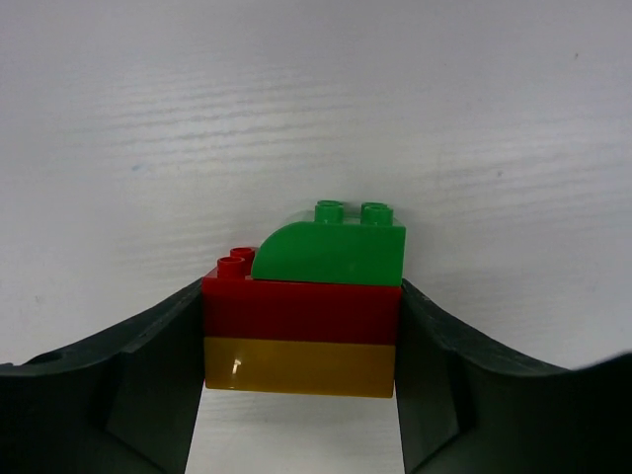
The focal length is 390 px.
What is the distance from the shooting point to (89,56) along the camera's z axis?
14.2cm

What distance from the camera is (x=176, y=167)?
0.147 metres

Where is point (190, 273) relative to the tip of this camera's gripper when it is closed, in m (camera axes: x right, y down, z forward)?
(-0.043, -0.005, 0.005)

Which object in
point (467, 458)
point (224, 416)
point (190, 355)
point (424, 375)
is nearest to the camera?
point (467, 458)

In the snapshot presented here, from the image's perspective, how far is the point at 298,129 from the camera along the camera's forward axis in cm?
14.1

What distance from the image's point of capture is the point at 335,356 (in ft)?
0.405

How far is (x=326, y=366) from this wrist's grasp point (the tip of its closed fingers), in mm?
36

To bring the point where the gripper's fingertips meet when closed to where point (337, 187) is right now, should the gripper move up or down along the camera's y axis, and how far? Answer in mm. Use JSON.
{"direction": "up", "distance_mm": 38}

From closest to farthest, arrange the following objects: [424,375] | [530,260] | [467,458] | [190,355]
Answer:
[467,458] → [424,375] → [190,355] → [530,260]

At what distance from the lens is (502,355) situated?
77mm

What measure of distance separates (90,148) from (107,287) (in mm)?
56

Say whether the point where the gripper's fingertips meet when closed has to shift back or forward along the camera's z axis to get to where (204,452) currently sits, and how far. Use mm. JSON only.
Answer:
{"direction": "forward", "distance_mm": 20}

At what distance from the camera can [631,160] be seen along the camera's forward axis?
134mm

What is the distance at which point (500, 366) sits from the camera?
68 mm

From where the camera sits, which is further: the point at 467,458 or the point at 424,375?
the point at 424,375

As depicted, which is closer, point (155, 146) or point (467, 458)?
point (467, 458)

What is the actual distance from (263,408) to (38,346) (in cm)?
10.2

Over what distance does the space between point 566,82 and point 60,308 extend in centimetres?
21.3

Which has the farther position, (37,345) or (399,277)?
(37,345)

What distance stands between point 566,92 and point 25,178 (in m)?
0.206

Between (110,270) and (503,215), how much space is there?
0.509 feet

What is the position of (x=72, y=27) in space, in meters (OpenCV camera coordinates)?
(-0.088, -0.080, 0.141)

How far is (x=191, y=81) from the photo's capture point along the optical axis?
0.141m

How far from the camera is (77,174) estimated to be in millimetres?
151

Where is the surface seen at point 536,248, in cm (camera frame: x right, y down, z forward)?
(8.4, 0.2, 14.2)

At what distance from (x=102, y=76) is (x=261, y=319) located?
0.109m

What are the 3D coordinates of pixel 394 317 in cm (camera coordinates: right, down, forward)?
(2.6, 2.3, 12.0)
